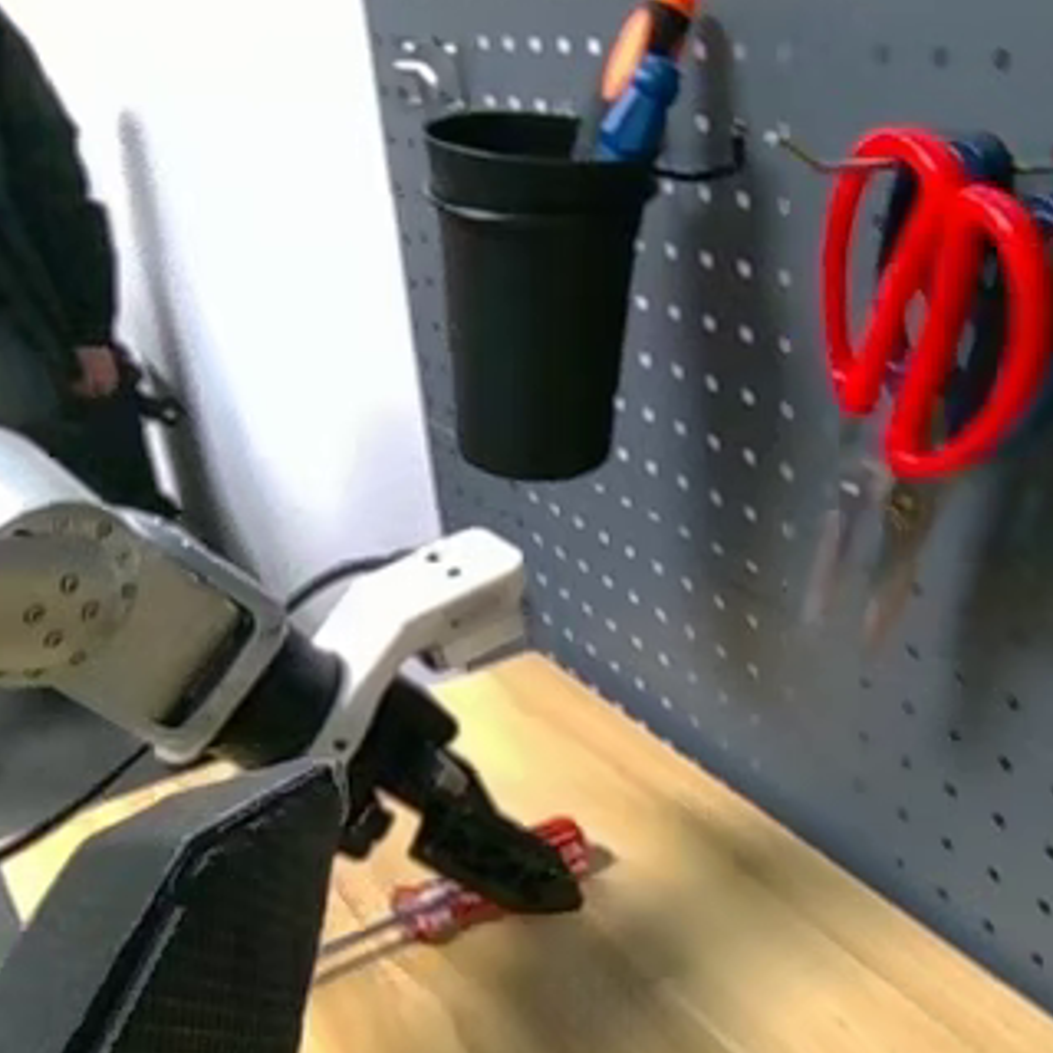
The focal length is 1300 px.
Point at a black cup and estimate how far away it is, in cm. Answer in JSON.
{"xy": [538, 225], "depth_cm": 43.3}
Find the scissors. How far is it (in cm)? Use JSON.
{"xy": [962, 251], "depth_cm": 32.3}
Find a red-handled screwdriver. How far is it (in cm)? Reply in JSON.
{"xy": [436, 909], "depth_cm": 52.6}
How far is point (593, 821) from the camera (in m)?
0.58
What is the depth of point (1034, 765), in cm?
45.1
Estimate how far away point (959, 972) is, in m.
0.48
